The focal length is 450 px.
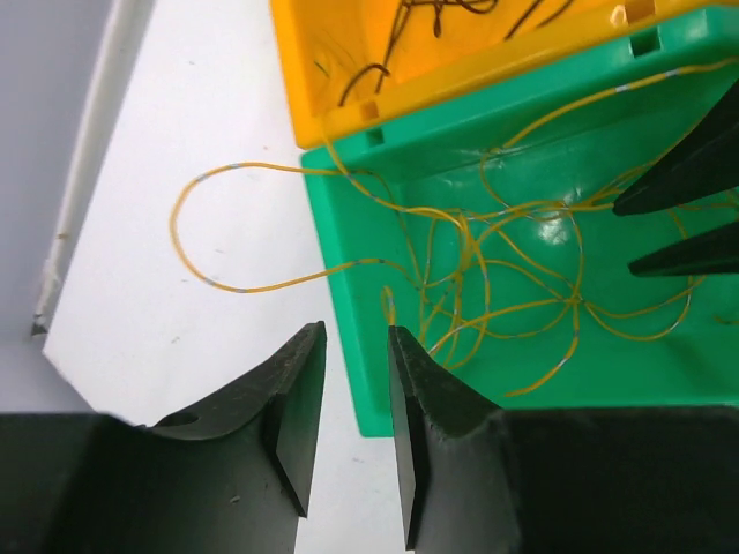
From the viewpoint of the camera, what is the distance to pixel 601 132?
0.653 feet

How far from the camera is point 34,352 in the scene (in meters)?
0.434

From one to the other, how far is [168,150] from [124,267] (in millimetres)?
101

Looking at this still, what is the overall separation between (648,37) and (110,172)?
1.163 feet

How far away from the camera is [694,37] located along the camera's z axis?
124mm

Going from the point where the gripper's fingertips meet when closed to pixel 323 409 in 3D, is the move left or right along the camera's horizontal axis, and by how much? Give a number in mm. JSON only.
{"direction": "left", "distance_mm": 25}

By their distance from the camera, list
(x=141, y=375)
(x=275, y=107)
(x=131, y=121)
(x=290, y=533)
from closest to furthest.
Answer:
(x=290, y=533) < (x=275, y=107) < (x=131, y=121) < (x=141, y=375)

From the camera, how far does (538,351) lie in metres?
0.217

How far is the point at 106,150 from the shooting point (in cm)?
34.4

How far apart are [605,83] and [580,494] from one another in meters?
0.144

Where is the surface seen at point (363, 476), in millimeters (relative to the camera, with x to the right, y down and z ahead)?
(-6, 120, 280)

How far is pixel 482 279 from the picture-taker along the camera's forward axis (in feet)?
0.752

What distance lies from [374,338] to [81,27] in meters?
0.324

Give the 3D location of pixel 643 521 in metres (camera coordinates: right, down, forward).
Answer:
(0.018, 0.015, 0.029)

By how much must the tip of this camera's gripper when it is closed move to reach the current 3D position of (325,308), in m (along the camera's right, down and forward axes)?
(-0.023, -0.001, 0.127)

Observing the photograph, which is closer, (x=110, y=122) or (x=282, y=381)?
(x=282, y=381)

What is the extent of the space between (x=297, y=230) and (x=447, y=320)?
10.8cm

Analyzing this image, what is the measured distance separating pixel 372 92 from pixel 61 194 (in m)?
0.309

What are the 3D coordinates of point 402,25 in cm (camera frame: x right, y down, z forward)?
(1.5, -13.3, 23.2)

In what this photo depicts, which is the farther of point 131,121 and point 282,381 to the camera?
point 131,121

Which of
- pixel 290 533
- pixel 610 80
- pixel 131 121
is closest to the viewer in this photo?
pixel 290 533

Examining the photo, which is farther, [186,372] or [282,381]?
[186,372]

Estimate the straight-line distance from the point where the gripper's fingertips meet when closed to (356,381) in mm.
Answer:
40

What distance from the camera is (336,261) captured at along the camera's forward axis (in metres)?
0.180

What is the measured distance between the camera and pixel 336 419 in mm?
283

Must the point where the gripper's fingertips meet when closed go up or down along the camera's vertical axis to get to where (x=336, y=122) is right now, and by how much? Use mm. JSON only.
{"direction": "up", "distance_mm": 78}

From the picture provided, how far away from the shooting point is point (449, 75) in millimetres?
153
